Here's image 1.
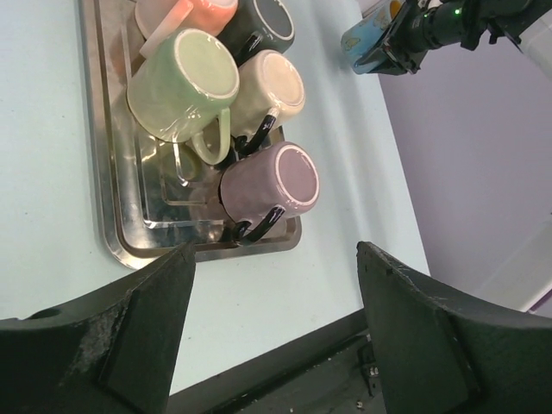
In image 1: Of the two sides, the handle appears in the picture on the left.
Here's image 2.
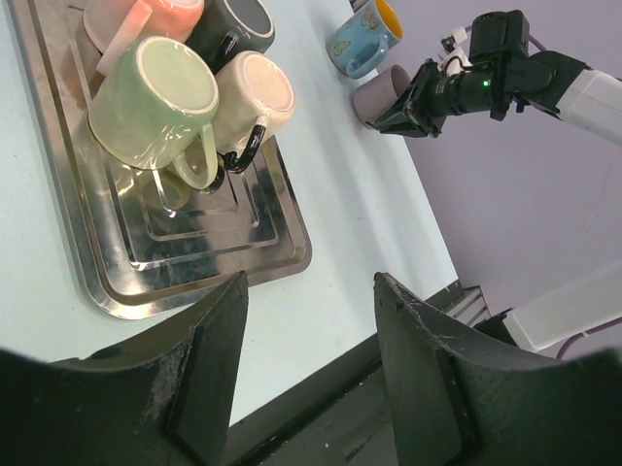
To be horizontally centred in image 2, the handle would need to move right.
